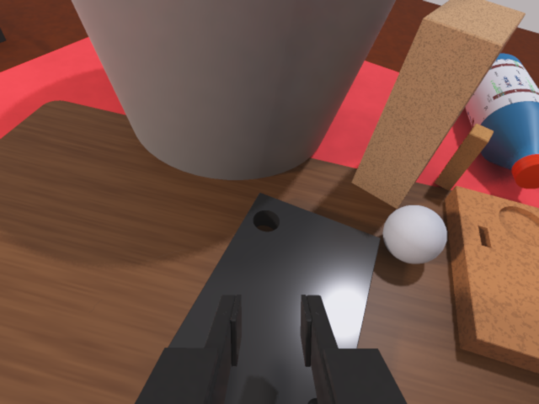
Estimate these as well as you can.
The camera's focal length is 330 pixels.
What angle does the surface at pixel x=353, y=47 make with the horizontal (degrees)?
81°
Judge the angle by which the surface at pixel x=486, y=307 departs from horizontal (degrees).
0°
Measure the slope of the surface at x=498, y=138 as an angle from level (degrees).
81°
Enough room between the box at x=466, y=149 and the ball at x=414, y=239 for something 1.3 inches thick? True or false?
True
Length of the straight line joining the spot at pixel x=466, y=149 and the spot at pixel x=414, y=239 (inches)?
4.4 inches
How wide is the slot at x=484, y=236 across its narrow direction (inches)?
0.3 inches
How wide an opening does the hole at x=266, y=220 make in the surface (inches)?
0.8 inches
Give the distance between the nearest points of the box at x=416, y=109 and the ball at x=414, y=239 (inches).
0.8 inches
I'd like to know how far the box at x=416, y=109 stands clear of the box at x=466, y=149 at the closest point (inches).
0.6 inches
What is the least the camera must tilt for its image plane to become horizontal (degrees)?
41°
